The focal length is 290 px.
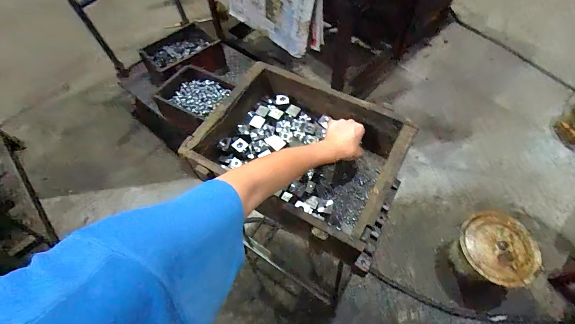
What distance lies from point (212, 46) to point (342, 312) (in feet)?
4.56

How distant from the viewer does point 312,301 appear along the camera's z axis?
113.6 centimetres

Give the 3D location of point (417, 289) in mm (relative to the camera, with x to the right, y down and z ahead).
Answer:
(542, 531, 1195)

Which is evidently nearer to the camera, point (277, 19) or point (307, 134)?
point (307, 134)

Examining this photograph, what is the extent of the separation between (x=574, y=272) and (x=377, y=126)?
46.25 inches

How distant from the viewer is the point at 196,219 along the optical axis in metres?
0.30

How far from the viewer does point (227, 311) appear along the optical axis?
1161 millimetres

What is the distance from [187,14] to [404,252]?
2435 mm

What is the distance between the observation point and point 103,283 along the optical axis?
0.623 feet

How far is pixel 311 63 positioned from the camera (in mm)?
1937

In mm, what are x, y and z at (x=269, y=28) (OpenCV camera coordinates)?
(-95, -718, 1539)

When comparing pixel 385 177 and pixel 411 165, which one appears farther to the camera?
pixel 411 165

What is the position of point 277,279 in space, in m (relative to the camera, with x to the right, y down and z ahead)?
(-0.042, 0.487, 1.184)

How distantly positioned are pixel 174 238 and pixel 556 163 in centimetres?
189.5

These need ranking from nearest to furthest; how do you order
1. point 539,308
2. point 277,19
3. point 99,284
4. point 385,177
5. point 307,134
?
point 99,284 → point 385,177 → point 307,134 → point 539,308 → point 277,19

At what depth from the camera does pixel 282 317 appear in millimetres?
1124

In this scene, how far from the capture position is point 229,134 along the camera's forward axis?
67.6 centimetres

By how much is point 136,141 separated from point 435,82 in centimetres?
199.5

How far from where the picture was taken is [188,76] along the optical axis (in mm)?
1371

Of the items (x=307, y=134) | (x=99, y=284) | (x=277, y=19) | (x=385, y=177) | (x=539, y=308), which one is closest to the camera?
(x=99, y=284)

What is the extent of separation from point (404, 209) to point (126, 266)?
4.477 feet

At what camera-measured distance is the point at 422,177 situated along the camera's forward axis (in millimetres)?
1418

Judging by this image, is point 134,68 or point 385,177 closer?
point 385,177
